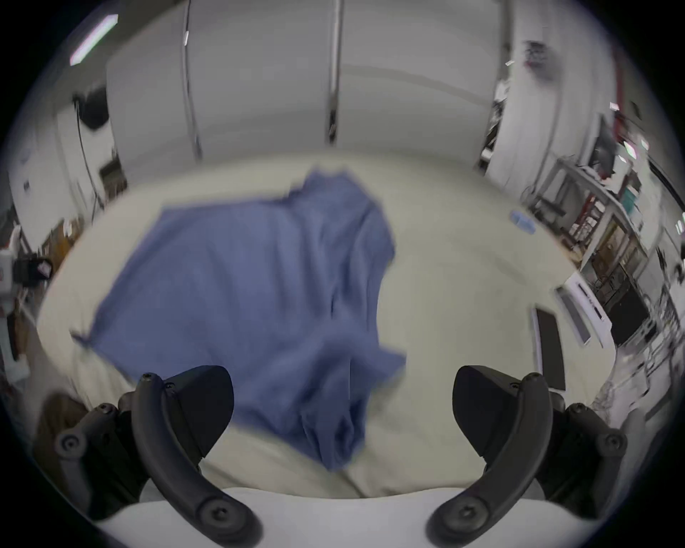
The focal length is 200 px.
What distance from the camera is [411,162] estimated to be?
0.70 m

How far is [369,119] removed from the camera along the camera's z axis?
1075 mm

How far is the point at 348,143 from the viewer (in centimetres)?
119.5

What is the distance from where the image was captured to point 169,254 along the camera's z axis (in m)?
0.32

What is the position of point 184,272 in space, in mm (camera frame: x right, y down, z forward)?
(-277, -4, 286)

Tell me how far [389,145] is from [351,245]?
1.27 meters

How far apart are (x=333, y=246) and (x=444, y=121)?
1.48 m

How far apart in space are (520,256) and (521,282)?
101 mm

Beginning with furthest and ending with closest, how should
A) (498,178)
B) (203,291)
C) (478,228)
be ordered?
(498,178)
(478,228)
(203,291)

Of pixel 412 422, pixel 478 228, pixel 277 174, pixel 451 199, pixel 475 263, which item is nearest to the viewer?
pixel 412 422

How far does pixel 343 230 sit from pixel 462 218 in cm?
30.6

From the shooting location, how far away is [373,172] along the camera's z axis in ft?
1.88

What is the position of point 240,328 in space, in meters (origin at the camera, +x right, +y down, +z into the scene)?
(-0.131, 0.069, 0.234)

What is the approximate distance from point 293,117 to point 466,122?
124.9cm

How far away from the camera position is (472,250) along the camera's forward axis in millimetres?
349

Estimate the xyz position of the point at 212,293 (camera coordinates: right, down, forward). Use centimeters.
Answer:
(-19.5, 2.9, 26.3)

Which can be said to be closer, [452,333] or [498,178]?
[452,333]

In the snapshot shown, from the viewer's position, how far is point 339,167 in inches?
23.34

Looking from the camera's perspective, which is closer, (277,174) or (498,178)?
(277,174)

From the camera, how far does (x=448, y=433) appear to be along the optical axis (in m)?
0.15

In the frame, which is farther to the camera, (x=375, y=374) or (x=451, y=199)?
(x=451, y=199)

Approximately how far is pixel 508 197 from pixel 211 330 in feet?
3.32

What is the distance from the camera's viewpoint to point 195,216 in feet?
1.28
